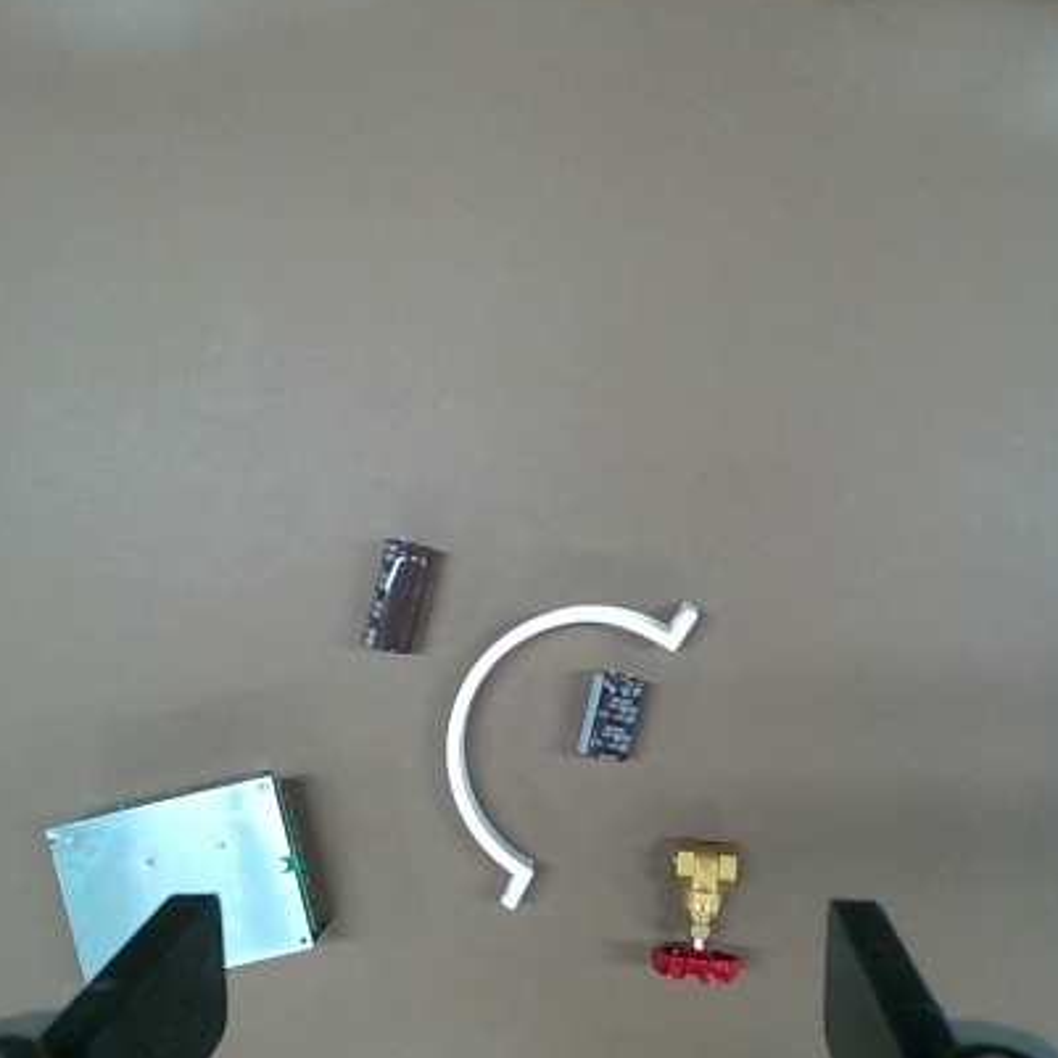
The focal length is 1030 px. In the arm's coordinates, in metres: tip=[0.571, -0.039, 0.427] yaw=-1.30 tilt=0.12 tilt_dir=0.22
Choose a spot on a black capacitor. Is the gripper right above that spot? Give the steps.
Black capacitor: at (616, 713)
Going straight down, the gripper lands at: (569, 697)
Gap right in the picture ~ 0.027 m
Gap up in the picture ~ -0.008 m
Picture right, in the arm's axes = (cos(yaw), sin(yaw)) = (cos(-1.30), sin(-1.30)) = (0.267, -0.964)
Picture up, in the arm's axes = (-sin(yaw), cos(yaw)) = (0.964, 0.267)
Move = gap right * picture right + gap up * picture up = 0.027 * (0.267, -0.964) + (-0.008) * (0.964, 0.267) = (-0.001, -0.028) m
Target = tip + move = (0.571, -0.039) + (-0.001, -0.028) = (0.570, -0.067) m
Length of the move = sqrt((-0.001)**2 + (-0.028)**2) = 0.028 m
Lined up (within 0.02 m)? 0.028 >= 0.02, so no
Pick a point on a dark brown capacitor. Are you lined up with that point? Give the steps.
Dark brown capacitor: at (399, 594)
Going straight down, the gripper lands at: (569, 697)
Gap right in the picture ~ -0.093 m
Gap up in the picture ~ 0.061 m
Picture right, in the arm's axes = (cos(yaw), sin(yaw)) = (cos(-1.30), sin(-1.30)) = (0.267, -0.964)
Picture up, in the arm's axes = (-sin(yaw), cos(yaw)) = (0.964, 0.267)
Move = gap right * picture right + gap up * picture up = -0.093 * (0.267, -0.964) + 0.061 * (0.964, 0.267) = (0.034, 0.106) m
Target = tip + move = (0.571, -0.039) + (0.034, 0.106) = (0.605, 0.067) m
Length of the move = sqrt(0.034**2 + 0.106**2) = 0.111 m
Lined up (within 0.02 m)? 0.111 >= 0.02, so no
